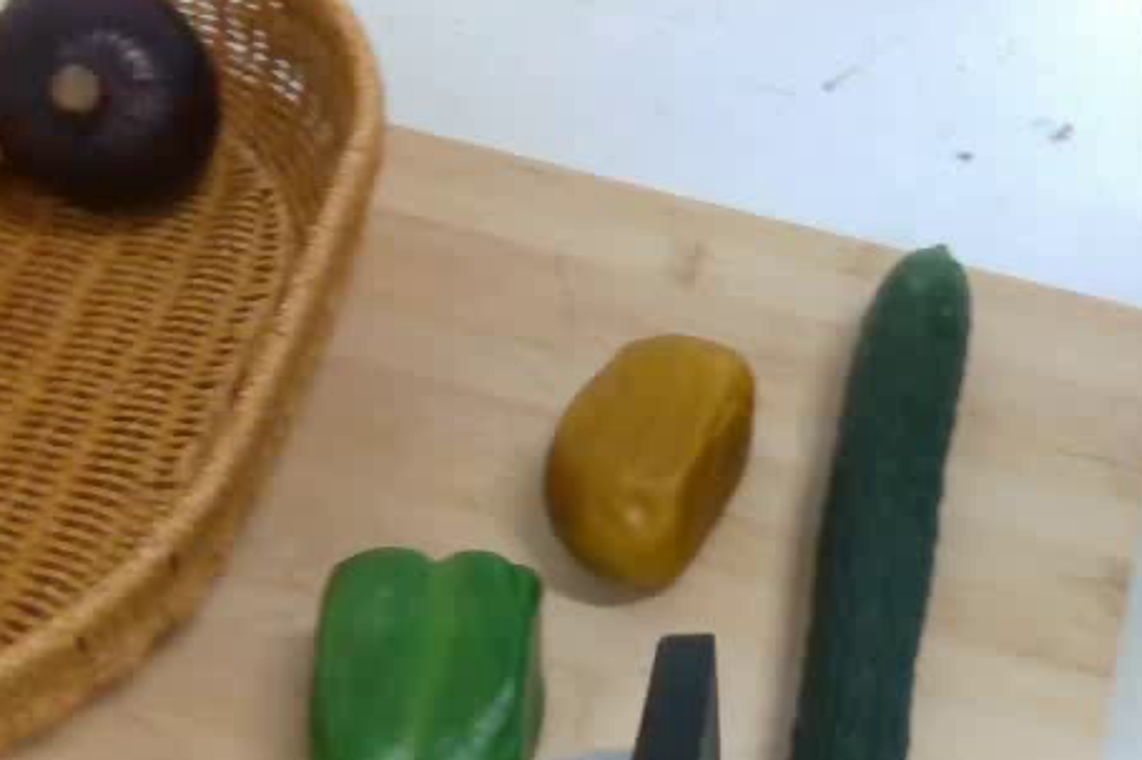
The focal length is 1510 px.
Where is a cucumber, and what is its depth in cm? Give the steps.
Pixel: (877, 555)
Opposite edges: (817, 545), (934, 561)
Size in the image = √((934 − 817)² + (561 − 545)²) = 118 px
Physical size ≈ 3.8 cm
Depth = focal length × physical size ÷ size in the image = 1510 × 3.8 ÷ 118 = 48.6 cm
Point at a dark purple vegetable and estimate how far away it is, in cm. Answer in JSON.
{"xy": [101, 89], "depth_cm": 53.2}
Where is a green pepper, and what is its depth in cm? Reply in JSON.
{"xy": [425, 680], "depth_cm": 41.7}
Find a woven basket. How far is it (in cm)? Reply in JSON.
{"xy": [166, 372], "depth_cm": 54.0}
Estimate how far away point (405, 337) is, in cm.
56.3
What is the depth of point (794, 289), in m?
0.59
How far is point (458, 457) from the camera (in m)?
0.53
